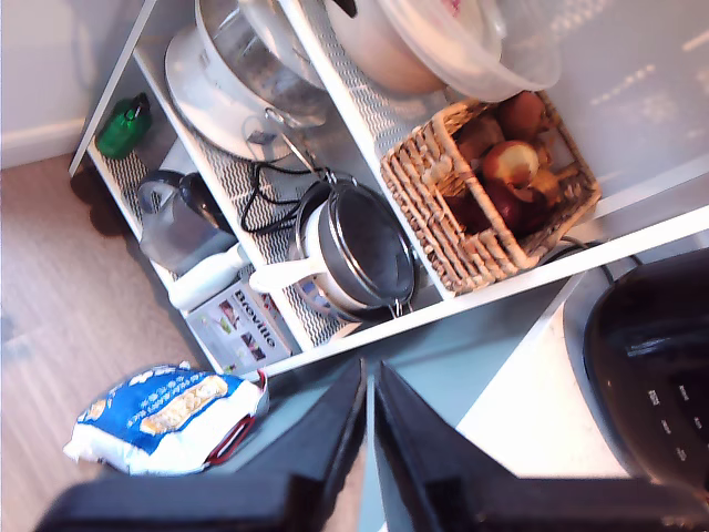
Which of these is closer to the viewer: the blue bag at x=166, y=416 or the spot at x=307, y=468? the spot at x=307, y=468
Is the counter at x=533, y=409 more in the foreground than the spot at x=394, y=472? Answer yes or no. no
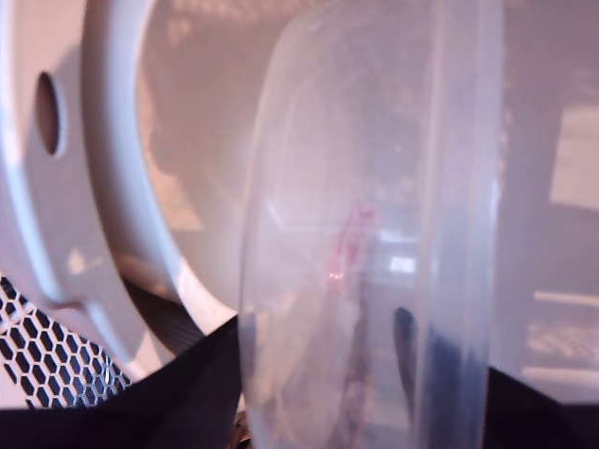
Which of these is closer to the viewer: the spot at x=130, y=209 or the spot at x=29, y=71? the spot at x=29, y=71
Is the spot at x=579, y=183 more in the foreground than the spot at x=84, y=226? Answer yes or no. no
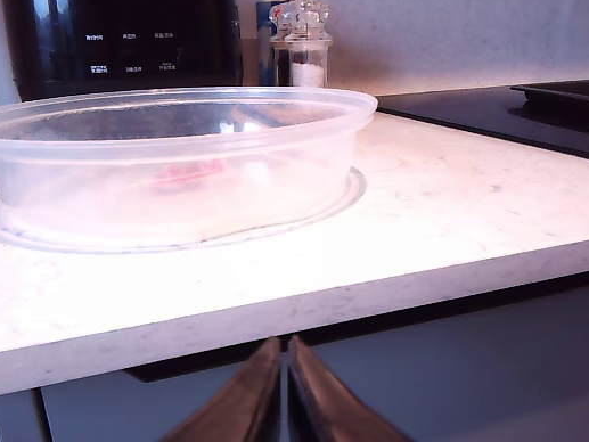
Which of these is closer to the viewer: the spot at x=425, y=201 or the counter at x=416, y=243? the counter at x=416, y=243
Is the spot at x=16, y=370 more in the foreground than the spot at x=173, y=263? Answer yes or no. yes
